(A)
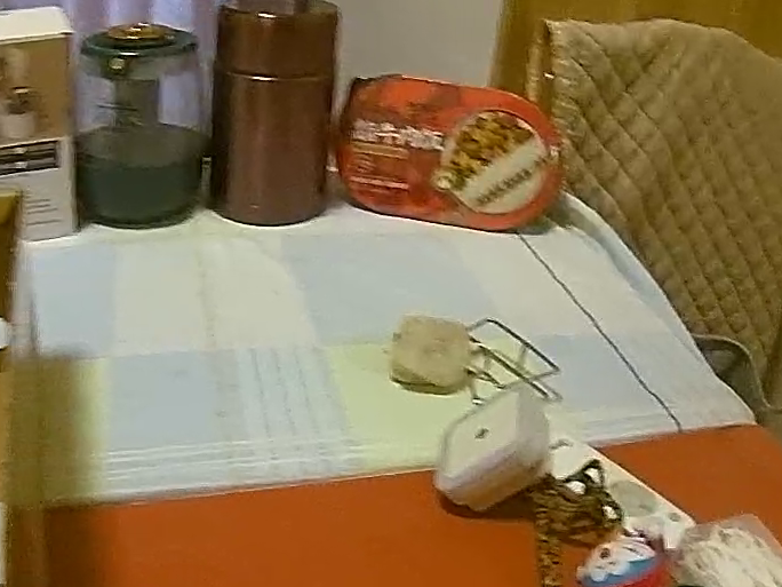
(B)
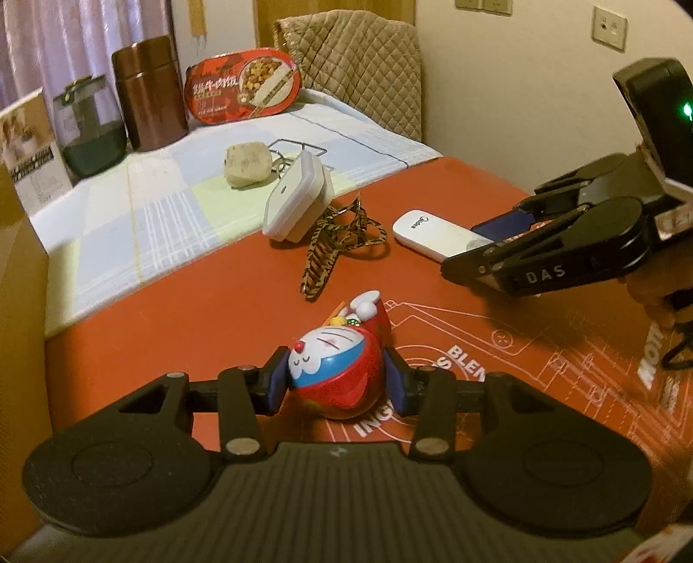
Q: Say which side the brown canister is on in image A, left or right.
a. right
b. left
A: b
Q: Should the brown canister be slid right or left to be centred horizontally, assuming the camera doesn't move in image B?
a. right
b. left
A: a
